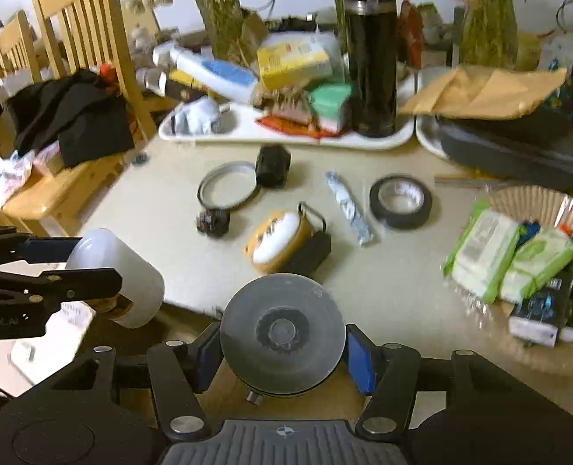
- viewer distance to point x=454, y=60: 0.64 meters
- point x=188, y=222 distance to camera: 0.40 meters
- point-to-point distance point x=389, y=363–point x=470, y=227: 0.25 meters
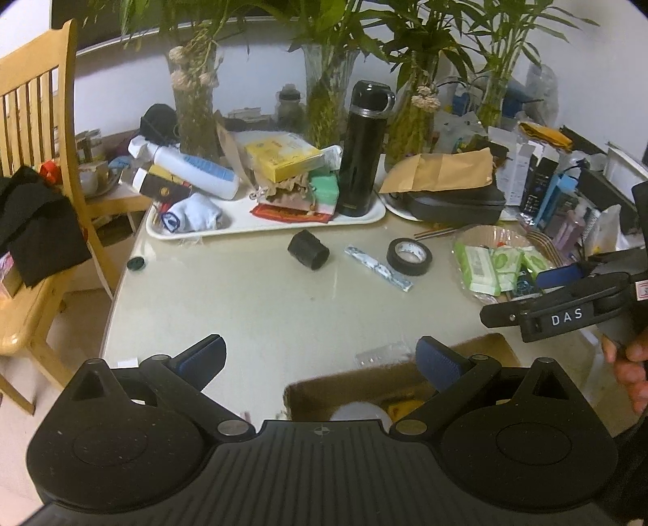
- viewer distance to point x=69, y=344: 0.71 meters
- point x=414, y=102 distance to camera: 0.45 meters
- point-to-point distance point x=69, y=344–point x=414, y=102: 1.16 meters
